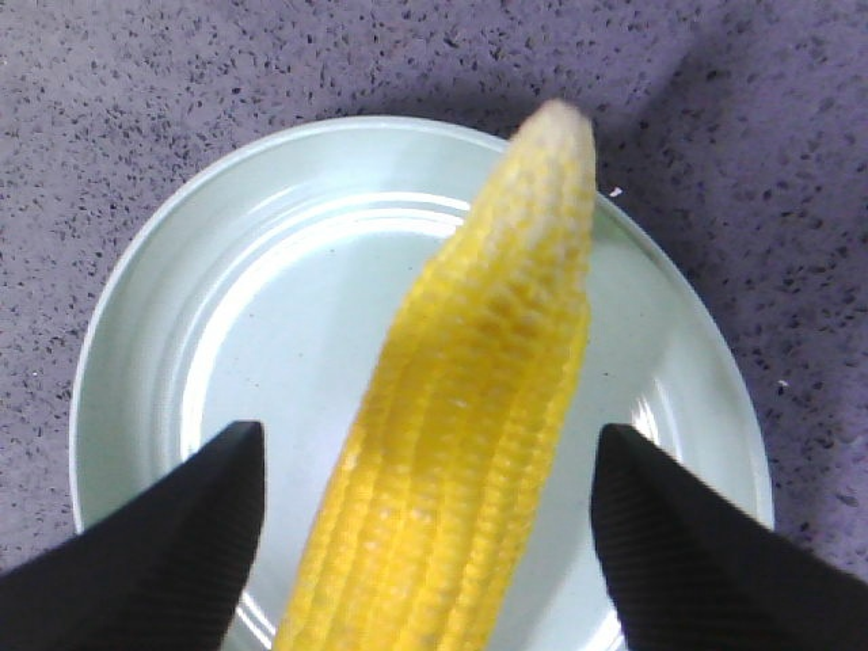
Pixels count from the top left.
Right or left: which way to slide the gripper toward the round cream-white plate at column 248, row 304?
The round cream-white plate at column 248, row 304? left.
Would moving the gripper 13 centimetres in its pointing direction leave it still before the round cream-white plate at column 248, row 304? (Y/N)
N
